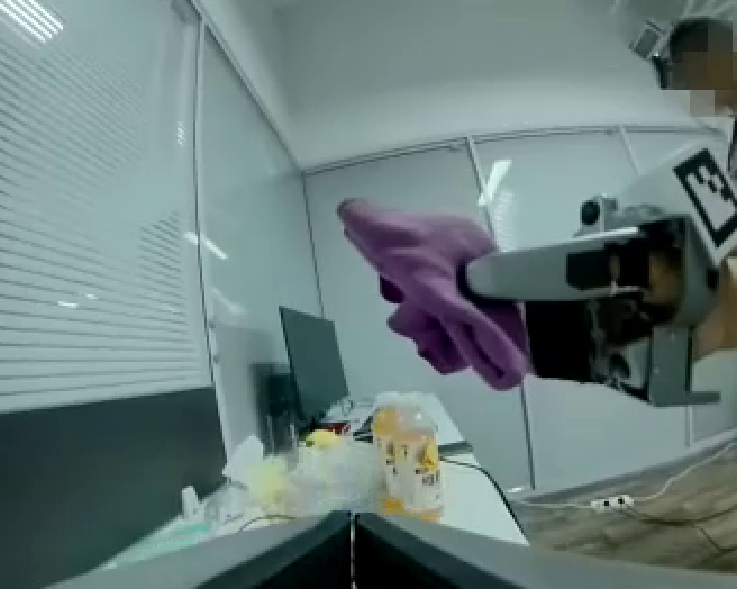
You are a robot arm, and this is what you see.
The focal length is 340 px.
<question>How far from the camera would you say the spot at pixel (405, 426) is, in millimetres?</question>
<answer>481 mm</answer>
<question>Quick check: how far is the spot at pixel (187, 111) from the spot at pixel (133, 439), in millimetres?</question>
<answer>997 mm</answer>
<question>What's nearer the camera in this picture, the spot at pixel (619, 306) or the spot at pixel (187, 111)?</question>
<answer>The spot at pixel (619, 306)</answer>
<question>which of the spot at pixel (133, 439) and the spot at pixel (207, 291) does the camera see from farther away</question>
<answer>The spot at pixel (207, 291)</answer>
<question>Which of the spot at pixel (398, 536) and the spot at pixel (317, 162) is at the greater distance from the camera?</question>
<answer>The spot at pixel (317, 162)</answer>
